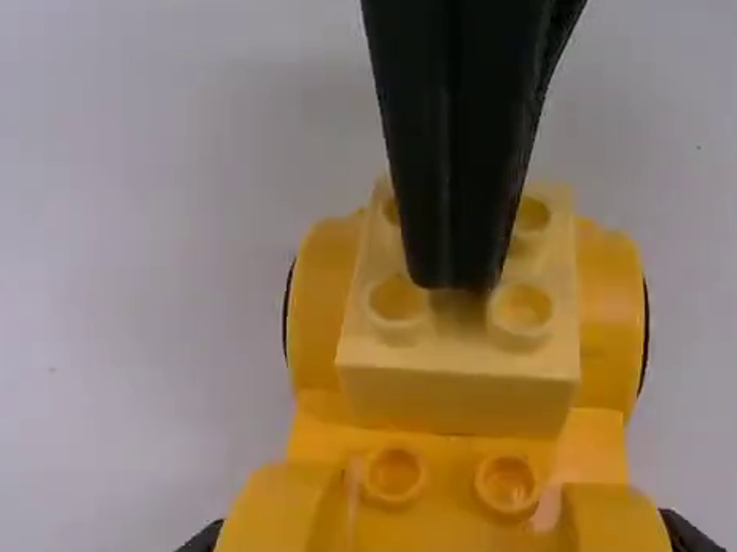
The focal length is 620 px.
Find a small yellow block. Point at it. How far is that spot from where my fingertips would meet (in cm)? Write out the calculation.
Where the fingertips would meet: at (443, 548), depth ~ 9.5 cm
Small yellow block: at (438, 363), depth ~ 8.0 cm
Ahead = object depth - fingertip depth = 8.0 - 9.5 = -1.5 cm
Right of the fingertips ~ -0.1 cm
Down from the fingertips ~ -2.9 cm
Total distance = sqrt(ahead**2 + right**2 + down**2) = sqrt((-1.5)**2 + (-0.1)**2 + (-2.9)**2) = 3.3 cm
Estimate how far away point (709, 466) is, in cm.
11.3
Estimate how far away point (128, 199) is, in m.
0.154
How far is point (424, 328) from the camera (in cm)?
8.2
